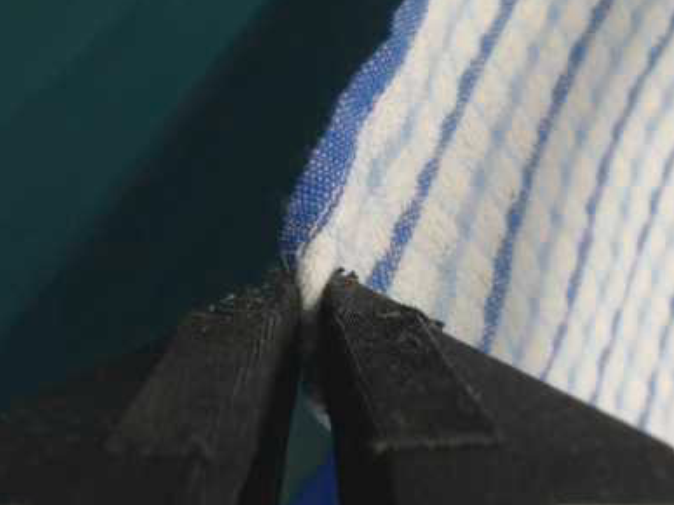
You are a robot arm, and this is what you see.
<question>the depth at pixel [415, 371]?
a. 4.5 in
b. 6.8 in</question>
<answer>a.</answer>
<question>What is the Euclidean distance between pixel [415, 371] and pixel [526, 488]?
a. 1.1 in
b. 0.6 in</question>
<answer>a.</answer>
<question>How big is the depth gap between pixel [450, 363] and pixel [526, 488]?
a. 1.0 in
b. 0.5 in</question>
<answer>a.</answer>
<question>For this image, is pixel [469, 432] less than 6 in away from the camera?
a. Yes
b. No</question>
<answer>a.</answer>
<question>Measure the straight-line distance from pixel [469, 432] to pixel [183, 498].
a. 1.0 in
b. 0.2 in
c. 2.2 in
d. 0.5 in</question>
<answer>a.</answer>
